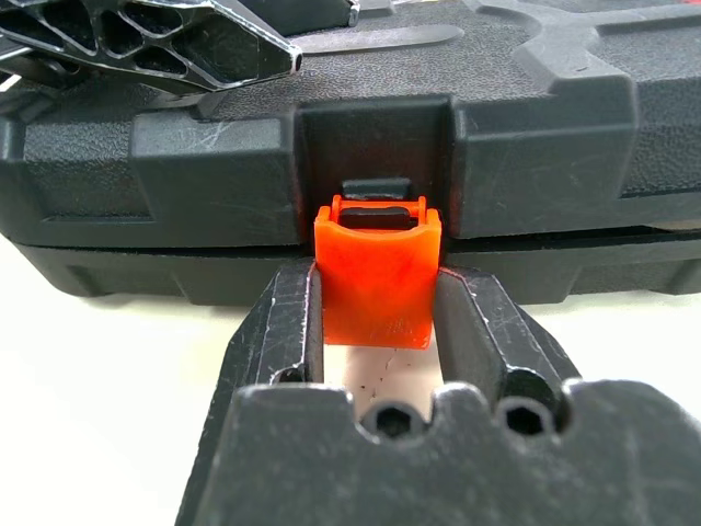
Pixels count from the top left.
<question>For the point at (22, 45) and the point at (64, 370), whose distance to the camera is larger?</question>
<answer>The point at (64, 370).</answer>
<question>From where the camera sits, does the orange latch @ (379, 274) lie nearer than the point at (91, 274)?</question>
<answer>Yes.</answer>
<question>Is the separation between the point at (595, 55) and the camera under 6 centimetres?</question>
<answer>No.</answer>
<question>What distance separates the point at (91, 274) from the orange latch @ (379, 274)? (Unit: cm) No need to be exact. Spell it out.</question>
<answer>Nine centimetres.</answer>
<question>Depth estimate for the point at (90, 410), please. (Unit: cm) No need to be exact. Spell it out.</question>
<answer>Twelve centimetres.</answer>
